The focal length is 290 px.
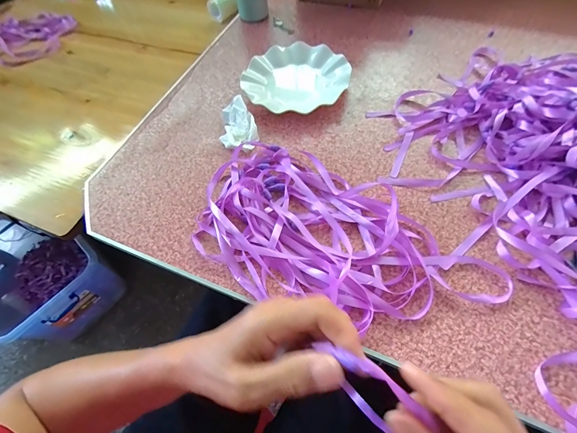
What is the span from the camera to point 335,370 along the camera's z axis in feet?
0.567

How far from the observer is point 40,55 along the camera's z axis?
0.671 metres

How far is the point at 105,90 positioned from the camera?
588 millimetres

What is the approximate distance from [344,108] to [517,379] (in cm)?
41.7

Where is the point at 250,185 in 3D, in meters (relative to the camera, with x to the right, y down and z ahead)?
(-0.054, -0.044, 0.405)

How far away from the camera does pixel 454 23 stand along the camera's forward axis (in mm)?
571

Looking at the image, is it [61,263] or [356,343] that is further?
[61,263]

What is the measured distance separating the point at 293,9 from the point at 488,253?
630 mm

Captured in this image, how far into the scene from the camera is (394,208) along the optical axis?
1.169 feet

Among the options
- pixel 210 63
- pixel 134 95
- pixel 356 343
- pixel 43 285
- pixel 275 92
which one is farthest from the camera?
pixel 43 285

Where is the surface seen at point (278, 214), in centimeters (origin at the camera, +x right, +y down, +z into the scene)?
(-1.3, -0.3, 37.8)

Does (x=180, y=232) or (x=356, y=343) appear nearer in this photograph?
(x=356, y=343)

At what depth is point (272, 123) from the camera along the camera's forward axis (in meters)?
0.477

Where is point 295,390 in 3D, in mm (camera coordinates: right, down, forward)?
(4, 105, 174)

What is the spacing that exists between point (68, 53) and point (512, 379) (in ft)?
3.208

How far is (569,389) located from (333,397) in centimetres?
28.7

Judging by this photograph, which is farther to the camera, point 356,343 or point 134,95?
point 134,95

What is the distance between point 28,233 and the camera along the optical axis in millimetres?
1133

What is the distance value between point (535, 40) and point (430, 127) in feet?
1.041

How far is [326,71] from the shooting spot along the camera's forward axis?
51.0cm

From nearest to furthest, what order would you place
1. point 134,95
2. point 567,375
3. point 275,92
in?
1. point 567,375
2. point 275,92
3. point 134,95

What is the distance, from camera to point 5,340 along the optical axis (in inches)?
31.67

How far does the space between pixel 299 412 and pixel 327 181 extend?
0.359 meters
